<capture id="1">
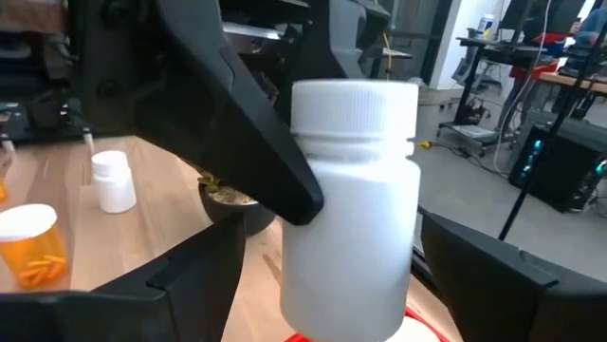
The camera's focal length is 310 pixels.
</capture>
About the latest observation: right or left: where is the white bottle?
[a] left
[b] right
a

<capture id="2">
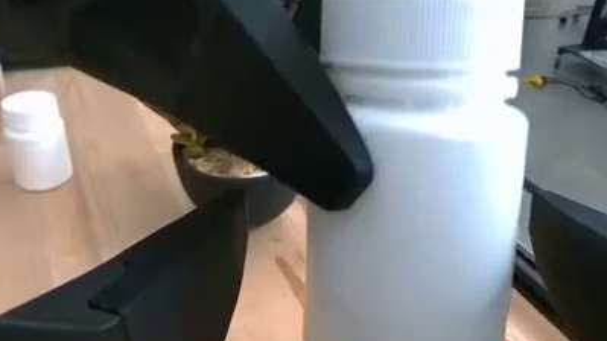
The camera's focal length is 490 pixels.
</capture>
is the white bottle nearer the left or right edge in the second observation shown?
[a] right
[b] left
b

